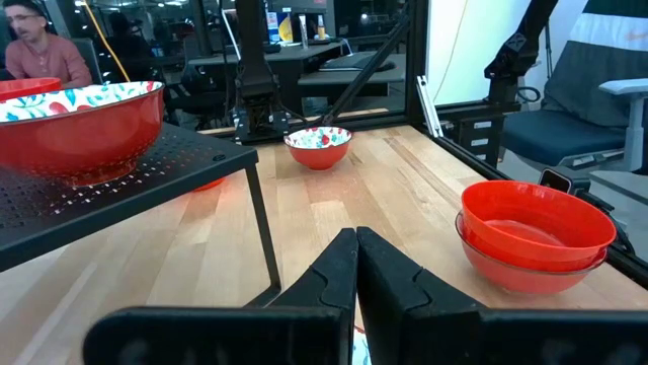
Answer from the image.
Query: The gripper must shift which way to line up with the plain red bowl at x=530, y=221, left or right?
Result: Should be right.
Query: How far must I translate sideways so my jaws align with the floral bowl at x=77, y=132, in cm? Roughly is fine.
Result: For the floral bowl at x=77, y=132: 16 centimetres left.
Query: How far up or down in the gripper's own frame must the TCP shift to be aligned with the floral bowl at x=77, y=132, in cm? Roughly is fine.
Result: The up/down offset of the floral bowl at x=77, y=132 from the tool axis, in the gripper's frame, is 2 centimetres up.
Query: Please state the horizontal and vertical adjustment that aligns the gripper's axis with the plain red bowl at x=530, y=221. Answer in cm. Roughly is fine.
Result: The gripper should go 20 centimetres right and 9 centimetres down.
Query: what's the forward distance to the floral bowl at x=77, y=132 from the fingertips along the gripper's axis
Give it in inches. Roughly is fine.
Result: Close to 4 inches.
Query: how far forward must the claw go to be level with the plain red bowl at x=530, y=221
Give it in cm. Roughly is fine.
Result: Around 21 centimetres to go.
